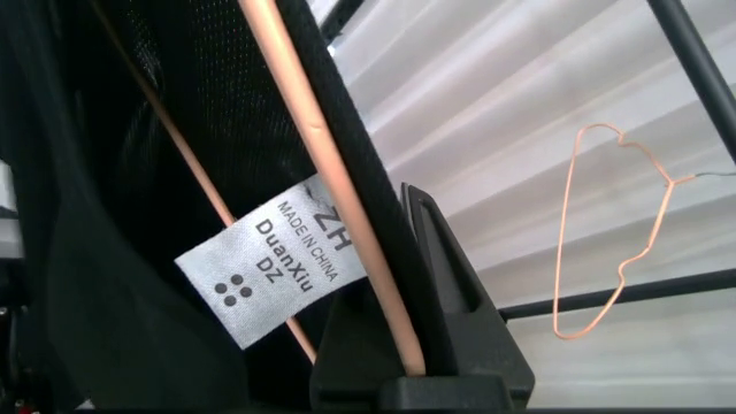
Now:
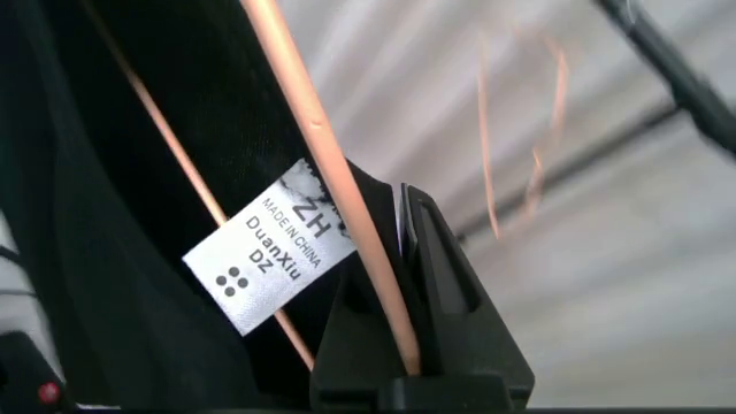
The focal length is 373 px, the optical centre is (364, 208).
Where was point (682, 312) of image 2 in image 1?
out of view
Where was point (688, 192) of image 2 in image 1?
out of view
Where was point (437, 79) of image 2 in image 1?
[508, 150]
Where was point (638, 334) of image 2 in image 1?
out of view
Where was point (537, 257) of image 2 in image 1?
[557, 354]
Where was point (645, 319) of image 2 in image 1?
out of view
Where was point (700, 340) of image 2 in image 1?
out of view
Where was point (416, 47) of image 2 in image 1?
[497, 114]
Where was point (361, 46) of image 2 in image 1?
[443, 97]
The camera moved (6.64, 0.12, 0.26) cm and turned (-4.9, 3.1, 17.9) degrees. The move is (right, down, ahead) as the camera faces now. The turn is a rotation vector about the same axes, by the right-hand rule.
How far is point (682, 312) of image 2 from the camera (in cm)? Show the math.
Match in image 1: out of view, so can't triangulate
Depth by eye ≈ 91.2 cm
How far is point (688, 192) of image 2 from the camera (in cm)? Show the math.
Match in image 1: out of view, so can't triangulate
Depth by eye ≈ 80.9 cm
